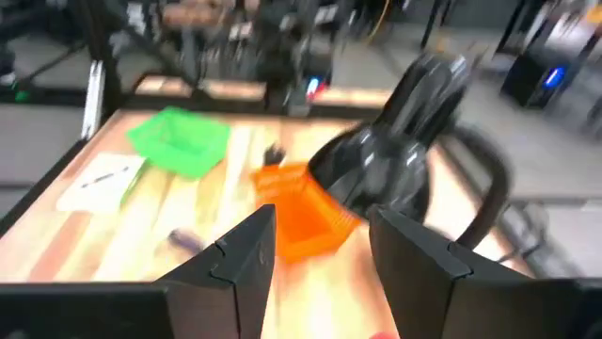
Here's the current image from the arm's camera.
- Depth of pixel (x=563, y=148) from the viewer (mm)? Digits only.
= 2440
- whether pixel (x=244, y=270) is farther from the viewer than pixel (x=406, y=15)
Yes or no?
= No
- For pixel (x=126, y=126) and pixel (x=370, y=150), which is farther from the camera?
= pixel (x=126, y=126)
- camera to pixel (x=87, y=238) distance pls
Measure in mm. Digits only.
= 406
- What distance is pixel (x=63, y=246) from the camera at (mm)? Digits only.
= 394
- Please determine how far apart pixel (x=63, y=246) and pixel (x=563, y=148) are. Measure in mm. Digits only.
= 3196
